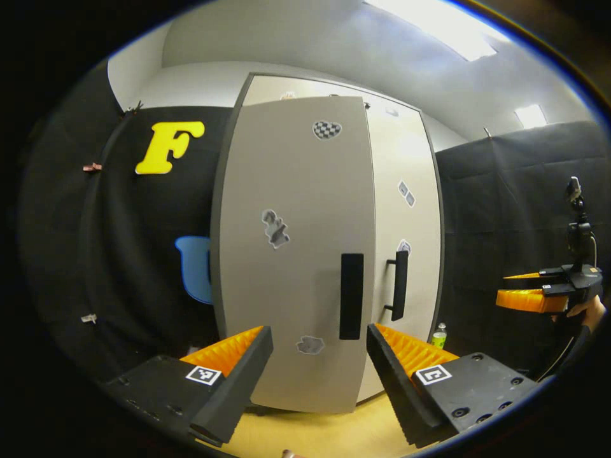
[INFO] range to the spot at (477, 247): 89.0 cm
[INFO] nearer of the spot at (459, 191) and the spot at (203, 116): the spot at (203, 116)
[INFO] the spot at (330, 198) range from camera: 29.1 cm
